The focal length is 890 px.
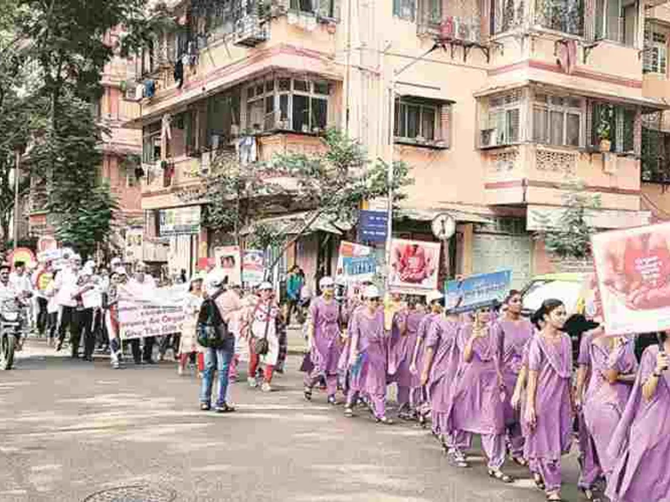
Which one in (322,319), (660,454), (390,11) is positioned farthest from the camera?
(390,11)

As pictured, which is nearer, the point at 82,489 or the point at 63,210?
the point at 82,489

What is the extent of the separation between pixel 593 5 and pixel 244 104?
10.4 metres

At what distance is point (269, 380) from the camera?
1297 centimetres

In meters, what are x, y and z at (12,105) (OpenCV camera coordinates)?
(-12.03, -5.43, 32.95)

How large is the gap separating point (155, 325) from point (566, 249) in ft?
38.1

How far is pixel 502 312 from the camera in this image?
8.74m

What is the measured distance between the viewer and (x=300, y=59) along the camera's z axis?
22305 millimetres

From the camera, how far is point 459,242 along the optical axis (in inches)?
1005

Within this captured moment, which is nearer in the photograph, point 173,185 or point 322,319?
point 322,319

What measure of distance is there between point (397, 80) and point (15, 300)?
41.4 feet

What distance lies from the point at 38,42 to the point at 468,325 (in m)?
21.6

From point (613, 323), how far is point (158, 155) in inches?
1037

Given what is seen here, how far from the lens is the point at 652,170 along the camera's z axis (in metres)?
28.6

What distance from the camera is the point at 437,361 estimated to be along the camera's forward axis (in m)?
9.45

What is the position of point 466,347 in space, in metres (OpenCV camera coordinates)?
(1.25, 0.92, 8.41)

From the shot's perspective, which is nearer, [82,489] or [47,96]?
[82,489]

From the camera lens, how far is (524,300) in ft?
50.2

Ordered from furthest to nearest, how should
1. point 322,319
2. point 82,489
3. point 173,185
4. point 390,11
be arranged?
point 173,185 → point 390,11 → point 322,319 → point 82,489

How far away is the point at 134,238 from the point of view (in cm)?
3227

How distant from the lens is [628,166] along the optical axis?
25959mm

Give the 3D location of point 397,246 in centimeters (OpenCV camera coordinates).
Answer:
(87, -6, 1234)

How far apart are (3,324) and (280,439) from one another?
694 centimetres
